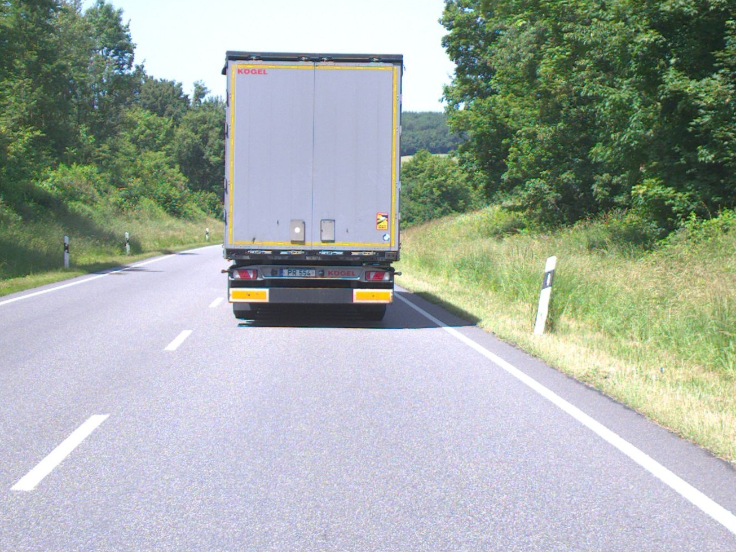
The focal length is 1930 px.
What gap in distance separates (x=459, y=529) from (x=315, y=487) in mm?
1741

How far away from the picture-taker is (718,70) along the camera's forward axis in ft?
135

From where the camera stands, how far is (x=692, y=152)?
40.5 meters

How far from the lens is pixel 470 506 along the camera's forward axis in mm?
10549

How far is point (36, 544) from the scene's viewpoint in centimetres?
913

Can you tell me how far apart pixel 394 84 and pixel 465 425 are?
41.9 feet

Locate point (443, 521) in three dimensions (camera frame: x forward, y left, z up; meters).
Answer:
(10.02, -0.39, -1.26)

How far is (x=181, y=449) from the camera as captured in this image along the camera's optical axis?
1299cm

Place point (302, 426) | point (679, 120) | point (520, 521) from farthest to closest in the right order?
1. point (679, 120)
2. point (302, 426)
3. point (520, 521)

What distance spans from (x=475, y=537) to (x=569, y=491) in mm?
1835

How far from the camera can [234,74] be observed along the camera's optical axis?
2658 centimetres

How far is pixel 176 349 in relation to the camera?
23.2 metres

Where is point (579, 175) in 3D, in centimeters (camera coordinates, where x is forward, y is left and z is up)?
(6030, -660, 311)

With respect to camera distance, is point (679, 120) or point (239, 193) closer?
point (239, 193)

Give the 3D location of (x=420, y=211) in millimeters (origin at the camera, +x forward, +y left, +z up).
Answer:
(26834, -726, 884)

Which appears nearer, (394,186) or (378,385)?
(378,385)

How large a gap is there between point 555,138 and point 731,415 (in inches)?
1849

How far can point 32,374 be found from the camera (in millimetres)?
19151

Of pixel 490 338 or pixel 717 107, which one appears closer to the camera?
pixel 490 338

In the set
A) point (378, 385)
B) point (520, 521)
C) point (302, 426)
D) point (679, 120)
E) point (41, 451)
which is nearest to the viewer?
point (520, 521)

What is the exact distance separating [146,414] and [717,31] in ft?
81.6

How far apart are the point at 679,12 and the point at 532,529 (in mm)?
29517

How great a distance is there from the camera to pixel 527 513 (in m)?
10.3
